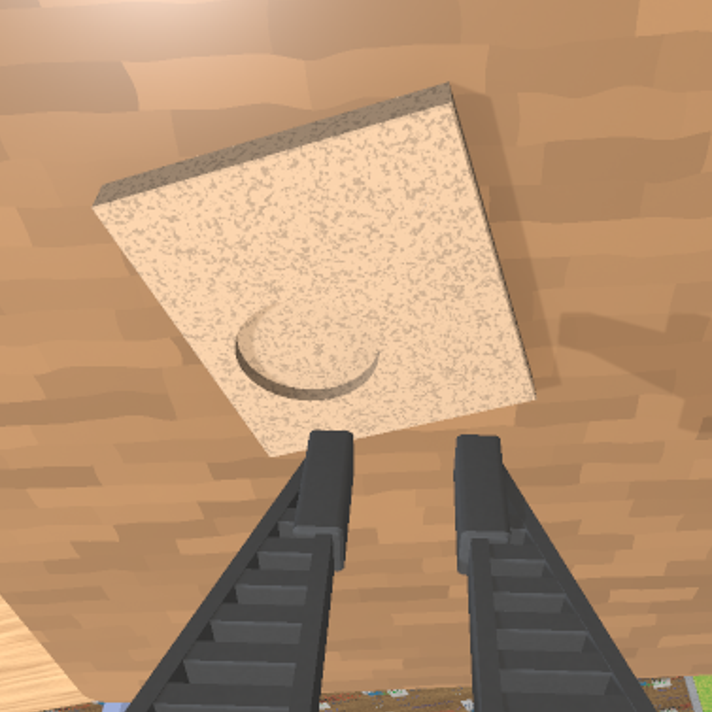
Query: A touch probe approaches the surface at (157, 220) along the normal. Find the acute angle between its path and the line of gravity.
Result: roughly 0°
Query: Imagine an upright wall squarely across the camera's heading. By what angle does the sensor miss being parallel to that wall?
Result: roughly 44°
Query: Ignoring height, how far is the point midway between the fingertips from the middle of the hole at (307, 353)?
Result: roughly 1.2 in
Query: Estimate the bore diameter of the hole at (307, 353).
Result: roughly 1.3 in
